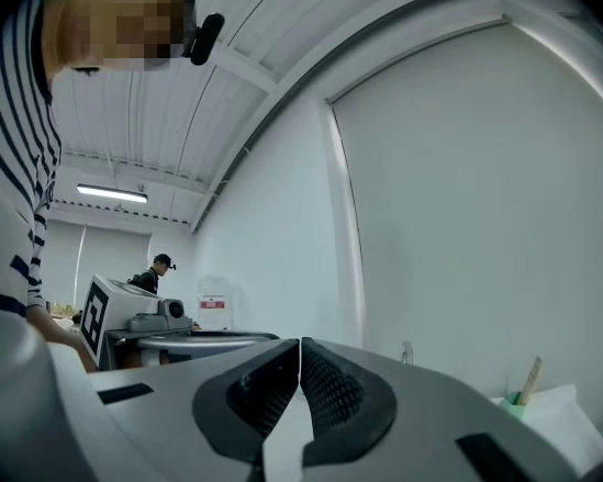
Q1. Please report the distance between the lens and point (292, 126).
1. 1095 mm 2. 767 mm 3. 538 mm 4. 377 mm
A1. 1. 1095 mm

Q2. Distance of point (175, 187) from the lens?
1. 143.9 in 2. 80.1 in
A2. 2. 80.1 in

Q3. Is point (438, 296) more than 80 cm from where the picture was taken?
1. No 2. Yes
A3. 1. No

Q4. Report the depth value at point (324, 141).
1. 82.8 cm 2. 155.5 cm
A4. 1. 82.8 cm

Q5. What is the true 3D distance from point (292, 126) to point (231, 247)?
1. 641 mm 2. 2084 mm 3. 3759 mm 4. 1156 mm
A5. 4. 1156 mm

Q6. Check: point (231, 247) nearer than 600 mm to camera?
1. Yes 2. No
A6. 2. No

